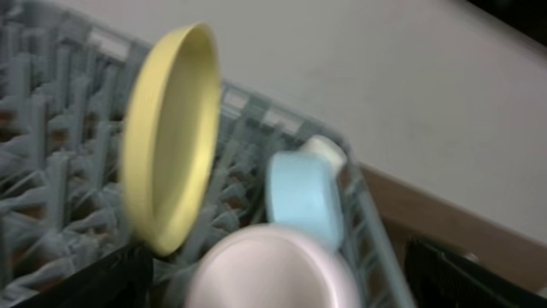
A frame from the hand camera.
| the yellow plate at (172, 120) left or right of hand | left |
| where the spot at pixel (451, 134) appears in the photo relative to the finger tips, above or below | above |
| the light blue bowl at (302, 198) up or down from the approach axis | down |
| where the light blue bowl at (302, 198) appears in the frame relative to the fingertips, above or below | above |
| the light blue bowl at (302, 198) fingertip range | 146 mm |
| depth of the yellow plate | 242 mm |
